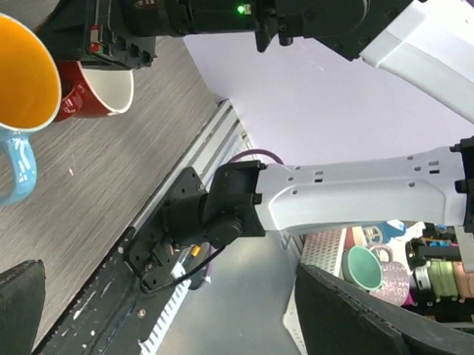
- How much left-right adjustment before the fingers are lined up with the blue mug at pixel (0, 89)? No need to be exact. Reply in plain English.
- Roughly 139 mm to the left for the blue mug at pixel (0, 89).
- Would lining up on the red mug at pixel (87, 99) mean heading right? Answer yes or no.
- no
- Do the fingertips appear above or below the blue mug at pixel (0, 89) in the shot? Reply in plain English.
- In the shot, the fingertips are below the blue mug at pixel (0, 89).
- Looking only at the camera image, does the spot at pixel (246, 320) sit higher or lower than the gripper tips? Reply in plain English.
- The spot at pixel (246, 320) is lower in the camera image.
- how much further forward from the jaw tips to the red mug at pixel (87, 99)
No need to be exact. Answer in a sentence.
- It's 234 mm.
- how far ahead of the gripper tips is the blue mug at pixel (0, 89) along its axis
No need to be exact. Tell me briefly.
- Around 216 mm forward.
